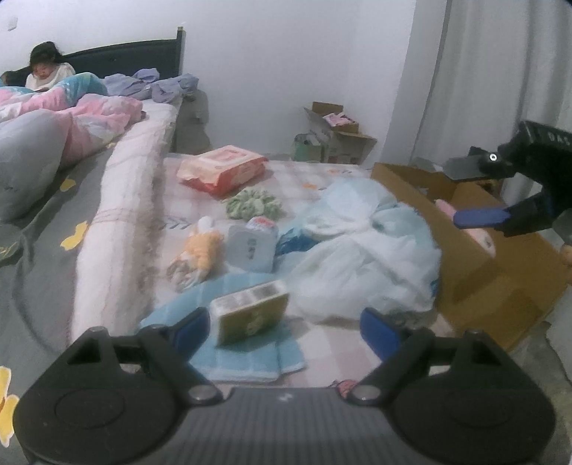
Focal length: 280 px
<question>Would you say the surface at (368, 43) lies more than 70 cm from where the camera is? (yes/no)</question>
<answer>Yes.</answer>
<question>What's the range from the camera to the surface at (378, 85)?</question>
<answer>Roughly 160 cm.</answer>
<question>distance camera the surface at (112, 166)</question>
<answer>Roughly 47 cm.</answer>
<question>Need depth of the surface at (125, 41) from the camera.</question>
<answer>Roughly 135 cm.</answer>
<question>Please report the distance between the lens and the surface at (164, 164).</question>
<answer>Roughly 60 cm.</answer>
<question>Camera distance of the surface at (246, 17)?</question>
<answer>Roughly 147 cm.</answer>
<question>What's the distance between the surface at (179, 313) and the surface at (125, 41)?</question>
<answer>Roughly 208 cm.</answer>
<question>Tell me the distance from the camera to the surface at (179, 313).</question>
<answer>Roughly 26 cm.</answer>
